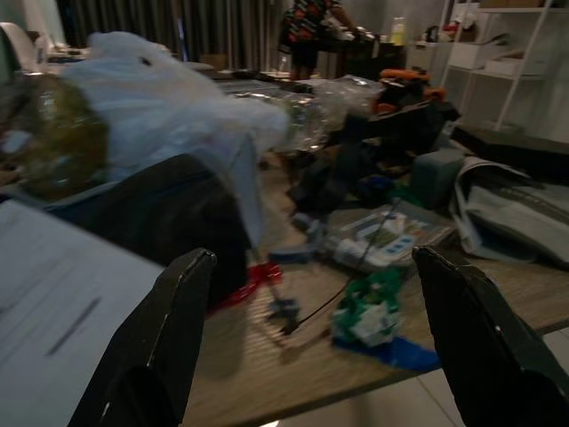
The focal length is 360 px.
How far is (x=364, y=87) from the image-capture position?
467 millimetres

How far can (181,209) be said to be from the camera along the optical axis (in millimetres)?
236

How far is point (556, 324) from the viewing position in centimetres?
23.8

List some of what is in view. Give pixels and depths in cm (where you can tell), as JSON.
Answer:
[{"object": "person", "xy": [310, 31]}, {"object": "wrapper", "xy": [372, 312], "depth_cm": 20.8}]

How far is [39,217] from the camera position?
0.732ft

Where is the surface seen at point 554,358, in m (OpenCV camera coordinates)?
(0.047, 0.026, 0.064)

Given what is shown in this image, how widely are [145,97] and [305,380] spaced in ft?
0.809

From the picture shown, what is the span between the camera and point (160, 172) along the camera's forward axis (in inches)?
10.05

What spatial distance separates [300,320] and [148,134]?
19.2 centimetres

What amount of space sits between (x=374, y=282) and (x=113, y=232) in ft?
0.536

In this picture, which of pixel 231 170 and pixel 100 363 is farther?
pixel 231 170

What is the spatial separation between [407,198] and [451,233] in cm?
6.6

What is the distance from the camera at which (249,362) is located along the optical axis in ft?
0.659

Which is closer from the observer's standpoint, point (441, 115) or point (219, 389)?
point (219, 389)

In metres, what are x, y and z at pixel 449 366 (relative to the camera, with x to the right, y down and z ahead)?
(0.039, 0.037, 0.087)

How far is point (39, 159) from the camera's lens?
0.276 meters

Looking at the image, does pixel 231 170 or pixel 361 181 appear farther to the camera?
pixel 361 181

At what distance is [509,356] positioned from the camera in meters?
0.066
